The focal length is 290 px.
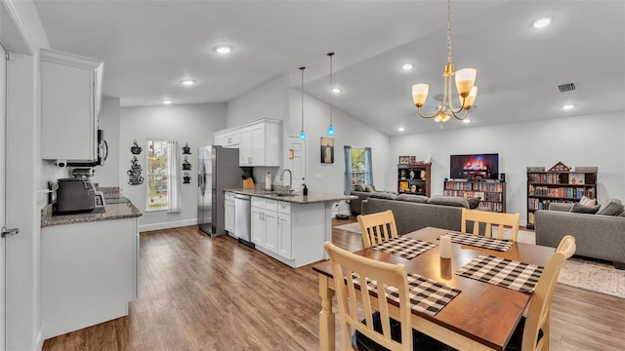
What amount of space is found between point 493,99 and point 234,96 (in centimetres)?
535

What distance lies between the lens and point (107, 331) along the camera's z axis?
2.29 meters

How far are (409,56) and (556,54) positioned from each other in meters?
2.01

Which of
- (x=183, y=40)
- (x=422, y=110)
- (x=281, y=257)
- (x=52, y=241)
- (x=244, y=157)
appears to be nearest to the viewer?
(x=52, y=241)

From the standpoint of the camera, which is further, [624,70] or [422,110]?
[422,110]

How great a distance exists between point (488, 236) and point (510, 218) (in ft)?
0.71

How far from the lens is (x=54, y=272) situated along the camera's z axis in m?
2.18

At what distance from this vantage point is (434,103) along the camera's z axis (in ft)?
20.5

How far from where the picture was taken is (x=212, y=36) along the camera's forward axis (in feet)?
9.78

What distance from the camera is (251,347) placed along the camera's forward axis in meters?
2.11

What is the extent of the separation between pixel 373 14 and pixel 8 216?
3.39 metres

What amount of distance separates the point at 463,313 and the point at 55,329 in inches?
112

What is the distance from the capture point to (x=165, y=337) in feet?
7.27

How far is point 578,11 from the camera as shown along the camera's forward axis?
3.26 meters

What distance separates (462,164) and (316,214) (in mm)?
5499

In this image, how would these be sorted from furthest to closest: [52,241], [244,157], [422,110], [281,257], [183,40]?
[422,110] > [244,157] > [281,257] > [183,40] > [52,241]

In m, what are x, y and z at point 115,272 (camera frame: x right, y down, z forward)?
(-1.66, 0.82, 2.43)

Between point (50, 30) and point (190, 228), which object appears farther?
point (190, 228)

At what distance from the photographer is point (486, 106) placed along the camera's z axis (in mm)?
6266

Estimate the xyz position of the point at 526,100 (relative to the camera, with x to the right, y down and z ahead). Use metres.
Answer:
(4.28, -1.49, 5.75)

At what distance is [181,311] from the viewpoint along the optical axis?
2.62 meters

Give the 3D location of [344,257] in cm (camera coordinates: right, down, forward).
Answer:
(14, 36, 125)

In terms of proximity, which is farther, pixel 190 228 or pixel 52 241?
pixel 190 228
